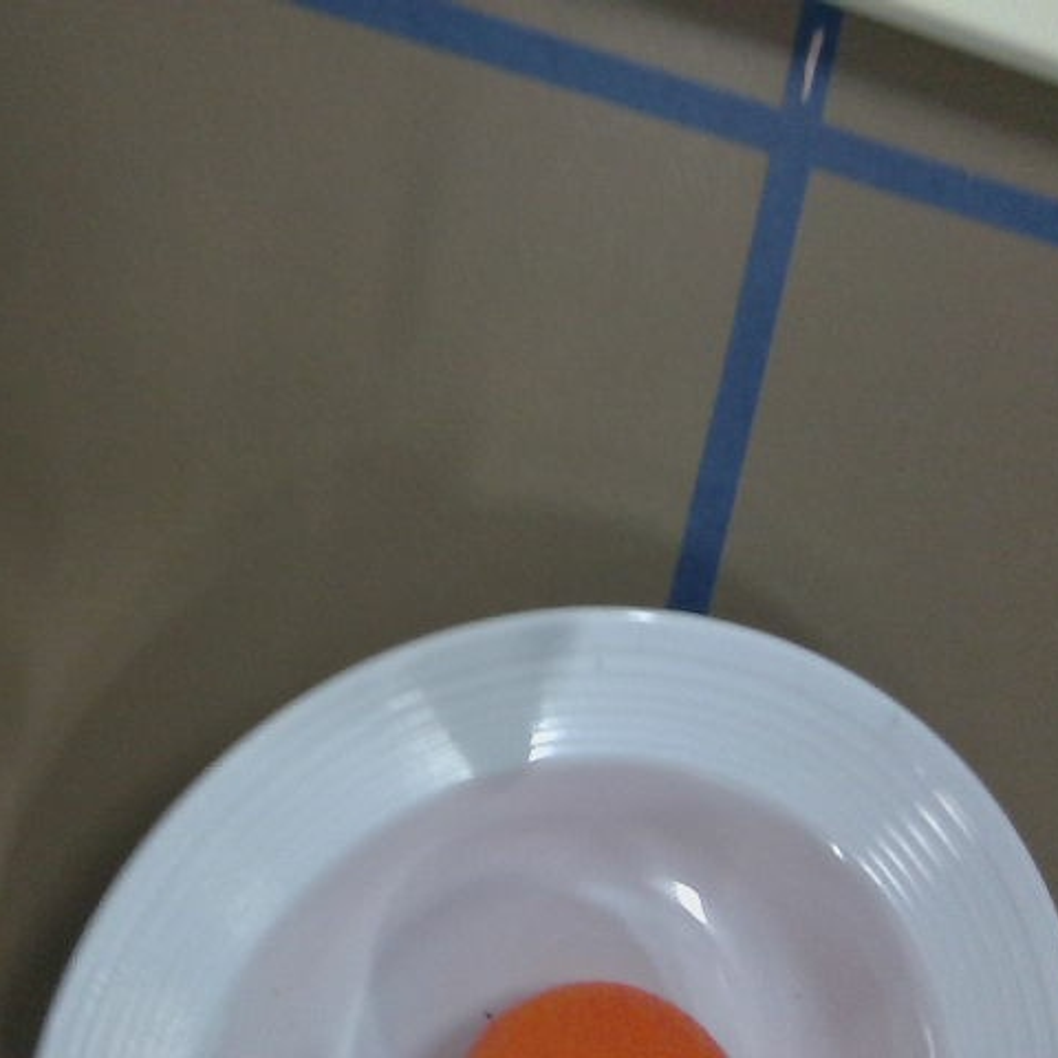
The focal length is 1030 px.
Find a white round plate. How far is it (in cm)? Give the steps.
Position in the image: (673, 805)
Edges: (150, 833), (1015, 833)
Apparent span = 1015 - 150 = 865 px
Real span: about 17.1 cm
Depth = focal length * real span / apparent span = 1030 * 17.1 / 865 = 20.4 cm
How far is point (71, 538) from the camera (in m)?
0.212
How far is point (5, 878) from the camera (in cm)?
21.3
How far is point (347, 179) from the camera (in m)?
0.217
